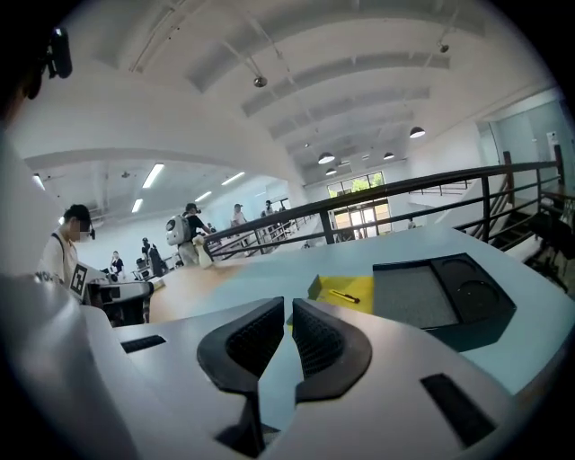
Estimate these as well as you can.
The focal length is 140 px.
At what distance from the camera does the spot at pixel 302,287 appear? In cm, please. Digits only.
46.1

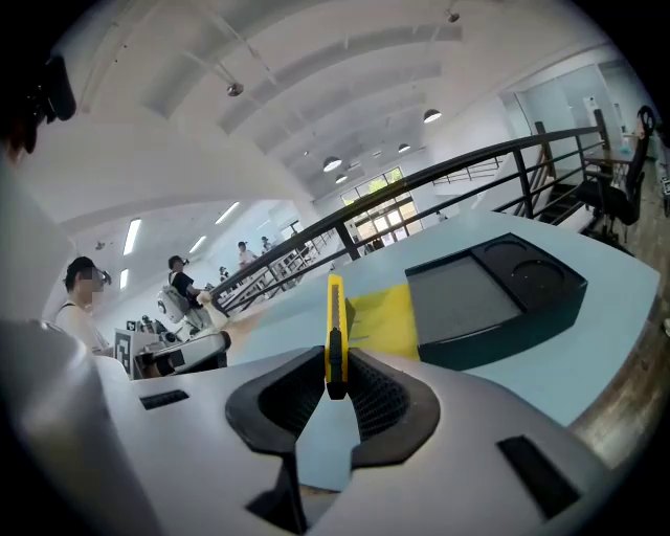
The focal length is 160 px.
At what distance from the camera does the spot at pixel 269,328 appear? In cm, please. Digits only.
60.8

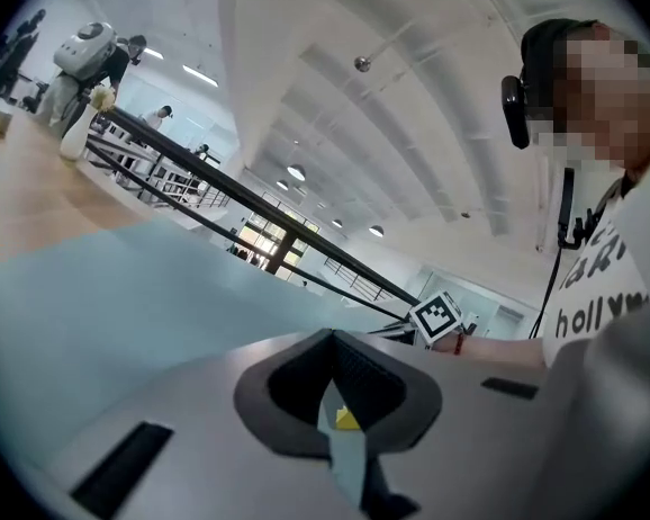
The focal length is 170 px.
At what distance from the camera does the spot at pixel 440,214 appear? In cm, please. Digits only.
409.1

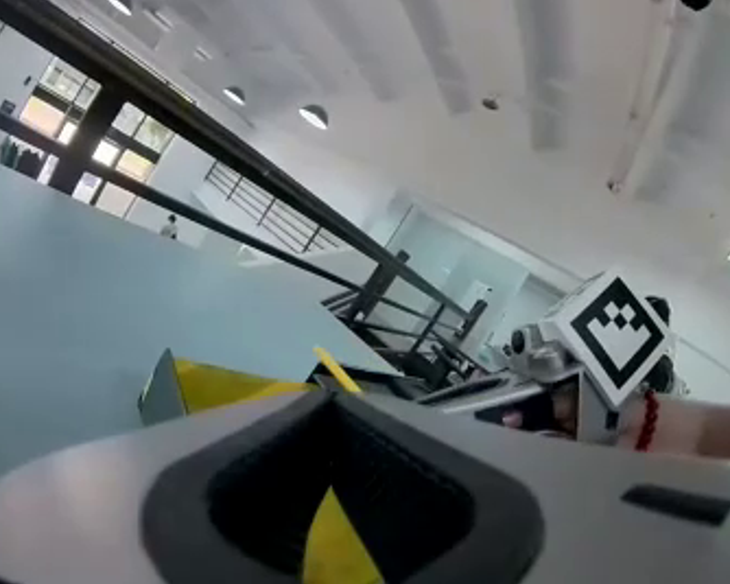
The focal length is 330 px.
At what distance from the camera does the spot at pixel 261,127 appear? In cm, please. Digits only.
610.2

